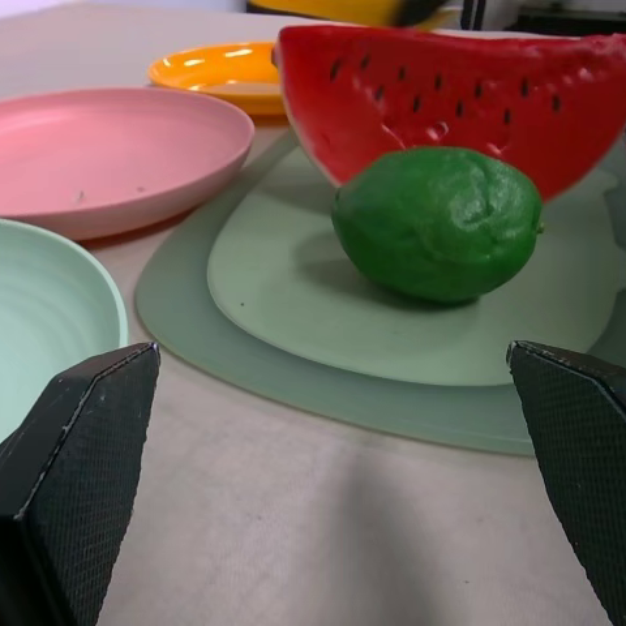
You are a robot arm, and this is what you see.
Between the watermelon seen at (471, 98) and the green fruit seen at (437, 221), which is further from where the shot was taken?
watermelon

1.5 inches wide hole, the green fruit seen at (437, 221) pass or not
No

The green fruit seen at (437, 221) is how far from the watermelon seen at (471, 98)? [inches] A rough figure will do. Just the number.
3

